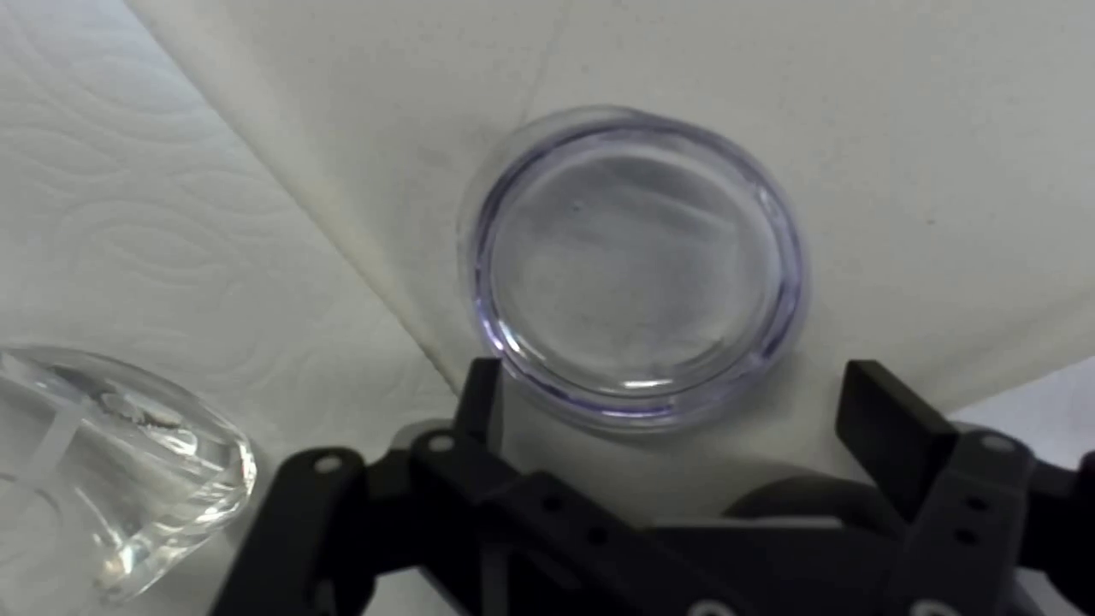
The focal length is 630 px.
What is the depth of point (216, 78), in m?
0.146
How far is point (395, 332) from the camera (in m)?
0.166
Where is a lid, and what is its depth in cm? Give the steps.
Location: (636, 264)
Edges: (477, 220), (797, 333)
Size in the image = √((797 − 477)² + (333 − 220)²) = 339 px
Physical size ≈ 8.7 cm
Depth = focal length × physical size ÷ size in the image = 630 × 8.7 ÷ 339 = 16.2 cm
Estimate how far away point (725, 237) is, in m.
0.155
